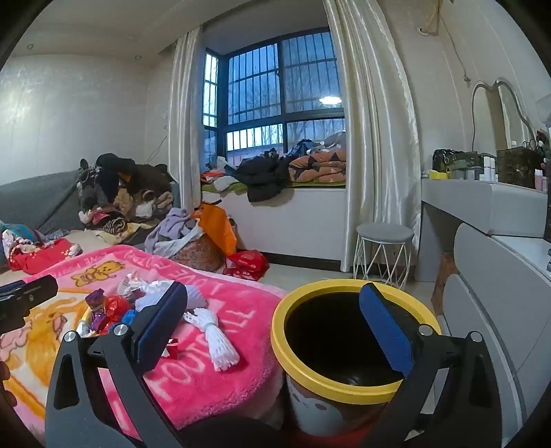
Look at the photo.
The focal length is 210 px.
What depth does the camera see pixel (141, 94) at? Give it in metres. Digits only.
2.131
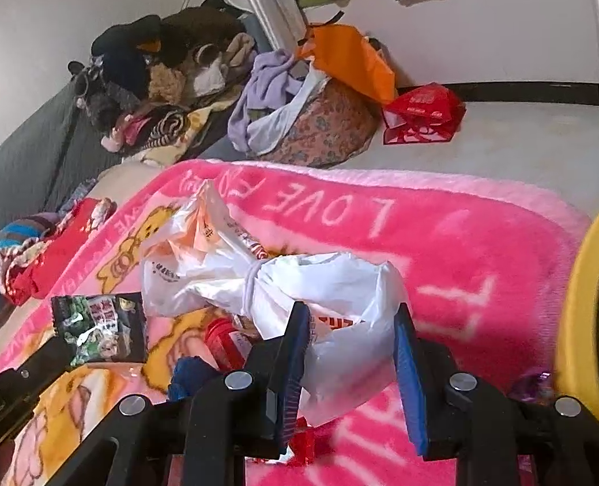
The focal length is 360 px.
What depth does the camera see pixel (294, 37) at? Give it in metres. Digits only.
1.633
